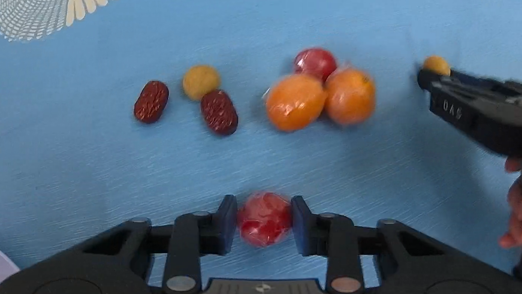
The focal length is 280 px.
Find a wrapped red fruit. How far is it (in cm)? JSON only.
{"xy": [264, 218], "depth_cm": 13.4}
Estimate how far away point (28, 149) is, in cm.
16.9
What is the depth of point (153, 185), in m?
0.169
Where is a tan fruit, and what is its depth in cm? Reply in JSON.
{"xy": [201, 82], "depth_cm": 18.7}
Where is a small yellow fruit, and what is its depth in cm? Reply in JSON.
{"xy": [437, 65], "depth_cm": 21.1}
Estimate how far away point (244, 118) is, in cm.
19.5
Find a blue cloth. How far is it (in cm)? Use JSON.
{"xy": [84, 169], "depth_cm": 16.8}
